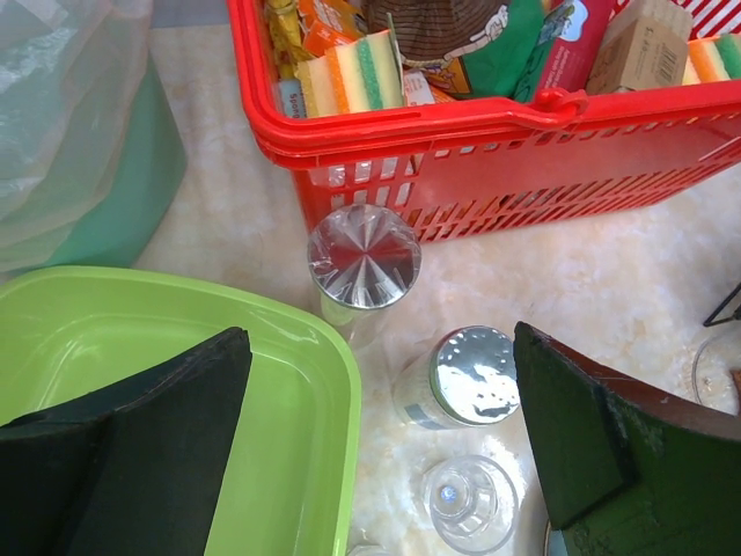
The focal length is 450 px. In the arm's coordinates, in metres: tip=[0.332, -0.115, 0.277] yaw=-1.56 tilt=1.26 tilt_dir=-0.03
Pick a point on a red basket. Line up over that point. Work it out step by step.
Red basket: pixel (488, 165)
Spot straight below the gripper: (346, 403)
Offset right in the picture ≈ 0.079 m
Offset up in the picture ≈ 0.137 m
Picture right, in the arm's axes = (cos(yaw), sin(yaw)) = (cos(-1.56), sin(-1.56)) = (0.011, -1.000)
Picture up, in the arm's axes = (-sin(yaw), cos(yaw)) = (1.000, 0.011)
Move = offset right · picture right + offset up · picture up = 0.079 · (0.011, -1.000) + 0.137 · (1.000, 0.011) = (0.138, -0.077) m
Target = tip + move = (0.332, -0.115) + (0.138, -0.077) = (0.470, -0.192) m
Distance to move = √(0.138² + (-0.077)²) = 0.158 m
Lined up to begin with (within 0.02 m)? 0.158 ≥ 0.02, so no
